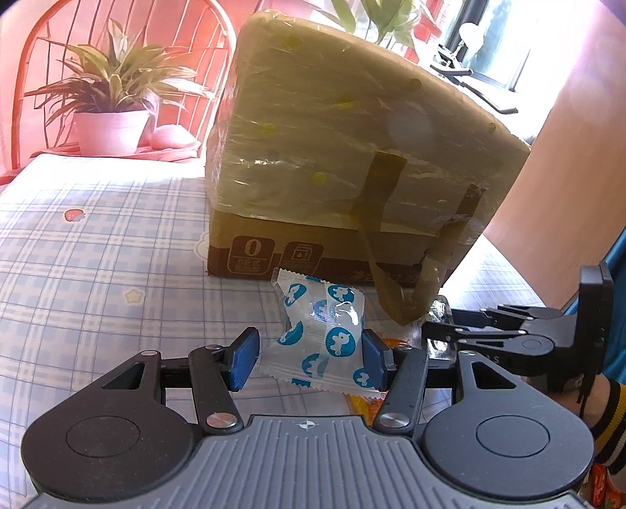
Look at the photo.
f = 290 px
the spot at pixel (511, 68) depth:
1069 millimeters.
the spot at pixel (85, 253) depth value:
219 millimeters.
lens-to-spot at pixel (92, 161) distance:
335 millimeters.
closer: the spot at pixel (329, 463) or the spot at pixel (55, 268):
The spot at pixel (329, 463).
